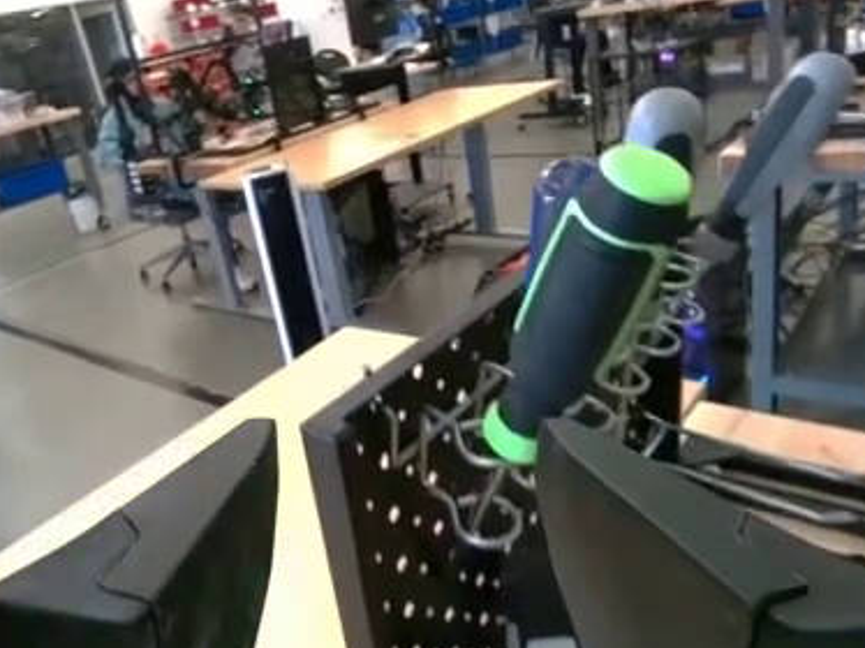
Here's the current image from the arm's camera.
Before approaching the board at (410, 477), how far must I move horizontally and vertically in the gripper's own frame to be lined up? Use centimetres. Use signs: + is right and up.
(1.3, -9.7)
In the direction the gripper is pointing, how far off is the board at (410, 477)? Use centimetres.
15.1
